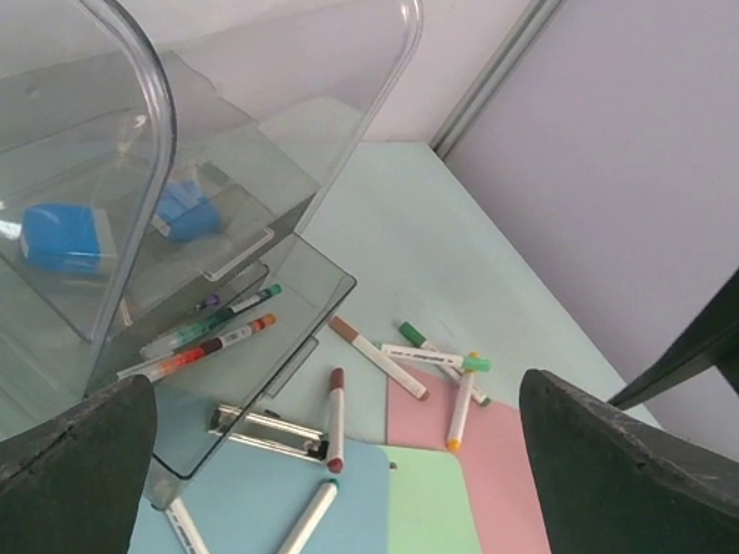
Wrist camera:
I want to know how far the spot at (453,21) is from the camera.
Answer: 82.1 centimeters
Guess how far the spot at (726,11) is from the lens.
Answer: 75.3 centimeters
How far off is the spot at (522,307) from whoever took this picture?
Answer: 83.9 centimeters
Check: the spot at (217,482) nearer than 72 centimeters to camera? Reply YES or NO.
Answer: YES
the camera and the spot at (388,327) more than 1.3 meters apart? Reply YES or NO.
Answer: NO
